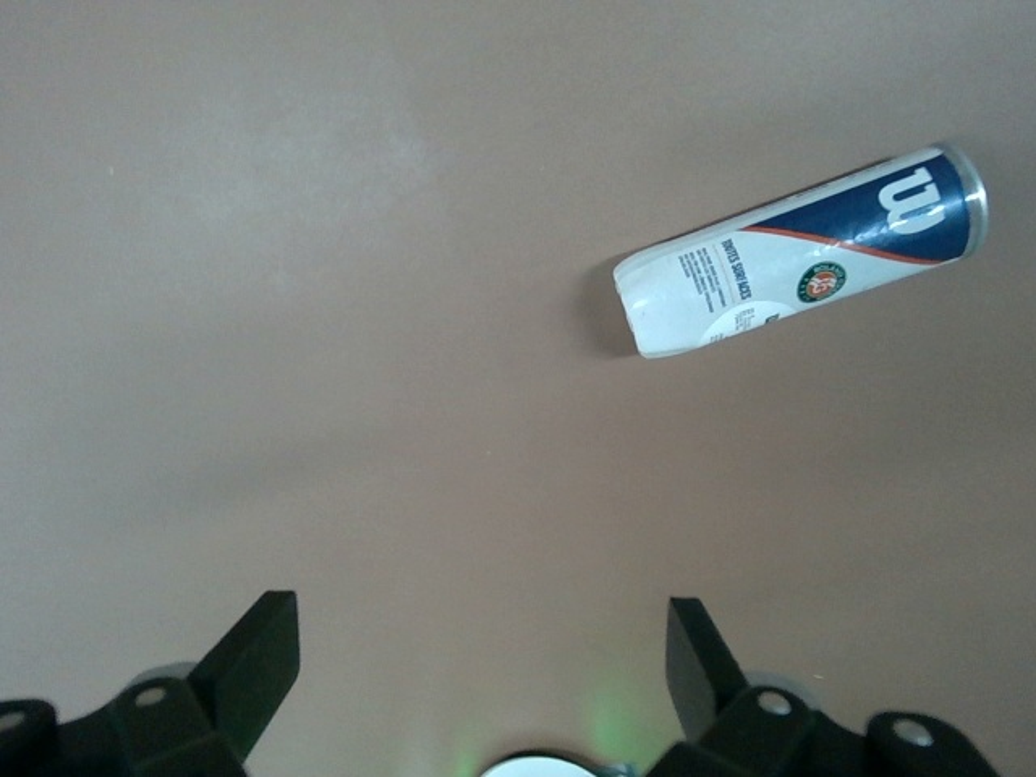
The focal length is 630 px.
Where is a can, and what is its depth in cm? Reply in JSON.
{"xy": [900, 217], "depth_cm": 36.8}
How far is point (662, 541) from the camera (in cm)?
54.3
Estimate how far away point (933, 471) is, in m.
0.504
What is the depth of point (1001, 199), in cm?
42.5
